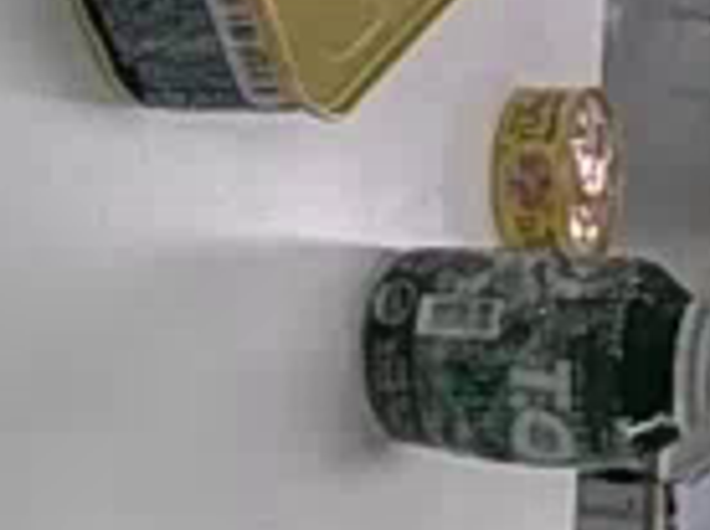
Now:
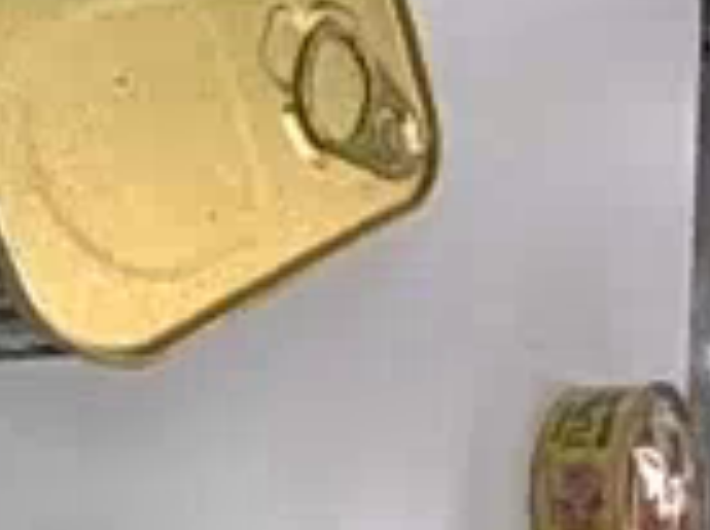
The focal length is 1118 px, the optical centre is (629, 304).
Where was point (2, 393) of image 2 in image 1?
[201, 121]
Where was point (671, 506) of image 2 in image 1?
[596, 184]
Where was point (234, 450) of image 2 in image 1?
[320, 151]
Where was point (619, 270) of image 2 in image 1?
out of view
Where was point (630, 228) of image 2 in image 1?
out of view
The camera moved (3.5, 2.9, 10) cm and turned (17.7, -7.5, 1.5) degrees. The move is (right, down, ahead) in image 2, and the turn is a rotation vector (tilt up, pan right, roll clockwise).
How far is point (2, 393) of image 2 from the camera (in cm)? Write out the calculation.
Match in image 1: (201, 121)
Lens distortion: small
Without the rotation = (201, 121) rotated by (-17.7, 7.5, -1.5) degrees = (363, 479)
Disparity in x = 363 − 2 = 361 px
Pixels from centre = 363 − 629 = -266 px
Depth = (focal length × move right − pixels from centre × move ahead) / disparity = (1118 × 3.5 − (-266) × 10) / 361 = (3913 − (-2660)) / 361 = 6573 / 361 = 18.2 cm
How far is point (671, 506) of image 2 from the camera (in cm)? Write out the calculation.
Match in image 1: (596, 184)
Lens distortion: small
Without the rotation = (596, 184) rotated by (-17.7, 7.5, -1.5) degrees = (746, 533)
Disparity in x = 746 − 671 = 75 px
Pixels from centre = 746 − 629 = 117 px
Depth = (focal length × move right − pixels from centre × move ahead) / disparity = (1118 × 3.5 − 117 × 10) / 75 = (3913 − 1170) / 75 = 2743 / 75 = 36.6 cm
